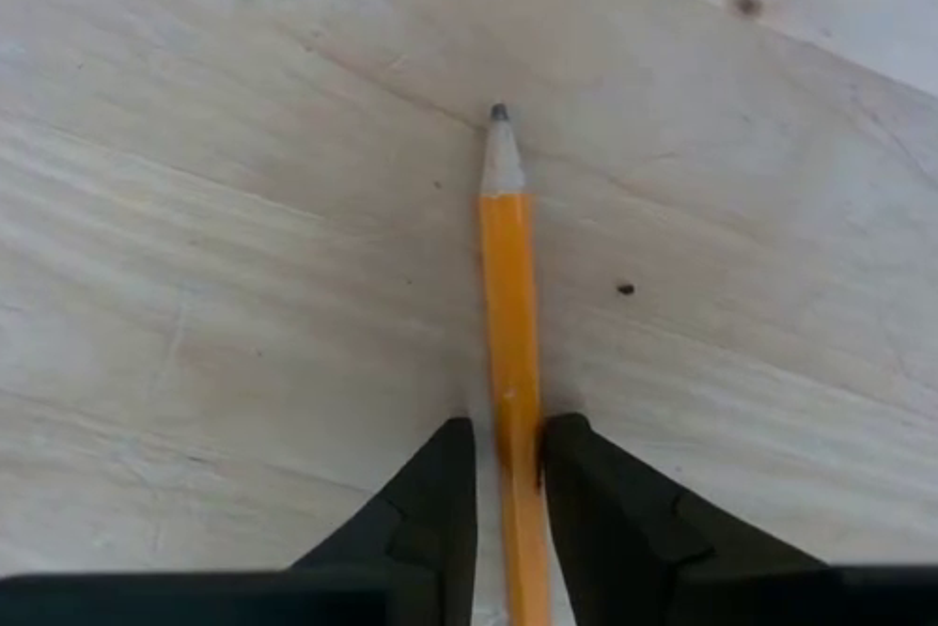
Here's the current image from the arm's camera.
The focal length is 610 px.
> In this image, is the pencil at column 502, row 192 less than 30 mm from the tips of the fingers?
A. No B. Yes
A
